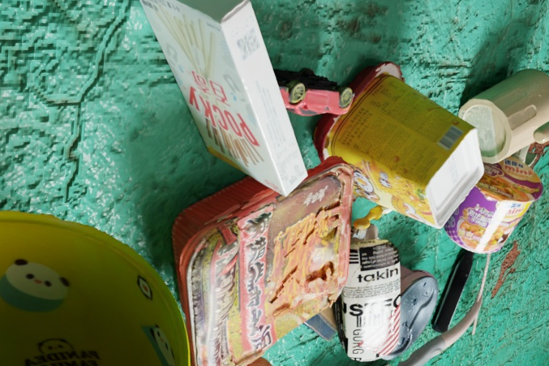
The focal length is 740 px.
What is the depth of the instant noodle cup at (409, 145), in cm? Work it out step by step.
Edges: (321, 117), (449, 217)
True size ≈ 15.0 cm
Size in pixels = √((449 − 321)² + (217 − 117)²) = 162 px
Depth = focal length × true size / size in pixels = 740 × 15.0 / 162 = 68.5 cm
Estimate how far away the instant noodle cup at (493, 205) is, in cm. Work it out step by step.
Edges: (524, 163), (461, 247)
True size ≈ 13.3 cm
Size in pixels = √((524 − 461)² + (247 − 163)²) = 105 px
Depth = focal length × true size / size in pixels = 740 × 13.3 / 105 = 93.7 cm
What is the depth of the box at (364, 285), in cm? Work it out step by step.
Edges: (370, 224), (365, 362)
True size ≈ 14.6 cm
Size in pixels = √((370 − 365)² + (362 − 224)²) = 138 px
Depth = focal length × true size / size in pixels = 740 × 14.6 / 138 = 78.3 cm
